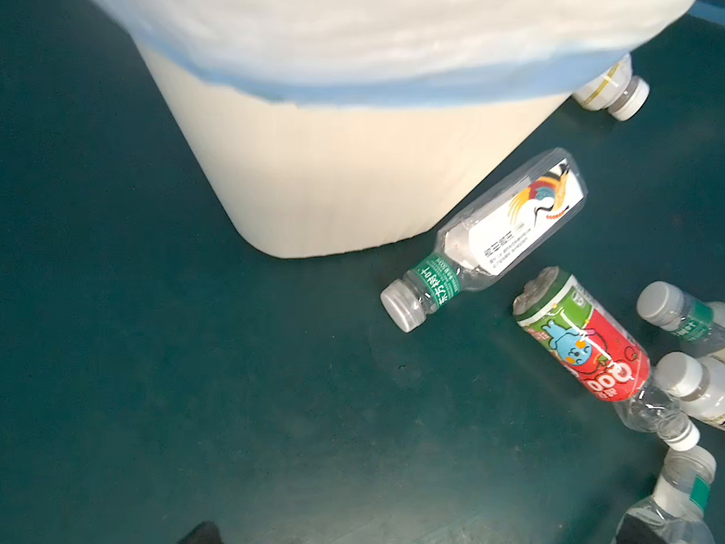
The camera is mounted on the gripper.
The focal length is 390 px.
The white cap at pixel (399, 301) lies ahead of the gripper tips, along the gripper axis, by 22 cm.
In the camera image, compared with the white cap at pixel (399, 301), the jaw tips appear lower.
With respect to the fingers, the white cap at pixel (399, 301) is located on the left.
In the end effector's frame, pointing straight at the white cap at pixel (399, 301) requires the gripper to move down.
